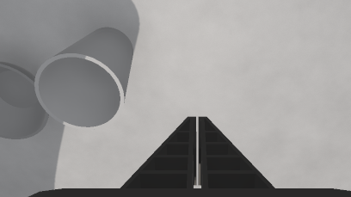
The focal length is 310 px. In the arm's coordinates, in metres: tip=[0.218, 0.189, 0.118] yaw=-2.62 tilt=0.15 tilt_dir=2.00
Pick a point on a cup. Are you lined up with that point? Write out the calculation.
Cup: at (86, 82)
Going straight down, the gripper lands at: (199, 13)
Error right in the picture: about -0.108 m
Error up in the picture: about -0.055 m
Picture right, in the arm's axes = (cos(yaw), sin(yaw)) = (cos(-2.62), sin(-2.62)) = (-0.867, -0.498)
Picture up, in the arm's axes = (-sin(yaw), cos(yaw)) = (0.498, -0.867)
Move = error right * picture right + error up * picture up = -0.108 * (-0.867, -0.498) + (-0.055) * (0.498, -0.867) = (0.066, 0.101) m
Goal = tip + move = (0.218, 0.189) + (0.066, 0.101) = (0.284, 0.290) m
Distance to move = sqrt(0.066^2 + 0.101^2) = 0.121 m
Lined up (within 0.02 m)? 0.121 >= 0.02, so no
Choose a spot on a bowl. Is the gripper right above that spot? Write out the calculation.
Bowl: at (1, 99)
Going straight down, the gripper lands at: (199, 13)
Error right in the picture: about -0.221 m
Error up in the picture: about -0.093 m
Picture right, in the arm's axes = (cos(yaw), sin(yaw)) = (cos(-2.62), sin(-2.62)) = (-0.867, -0.498)
Picture up, in the arm's axes = (-sin(yaw), cos(yaw)) = (0.498, -0.867)
Move = error right * picture right + error up * picture up = -0.221 * (-0.867, -0.498) + (-0.093) * (0.498, -0.867) = (0.145, 0.191) m
Goal = tip + move = (0.218, 0.189) + (0.145, 0.191) = (0.363, 0.380) m
Distance to move = sqrt(0.145^2 + 0.191^2) = 0.240 m
Lined up (within 0.02 m)? 0.240 >= 0.02, so no
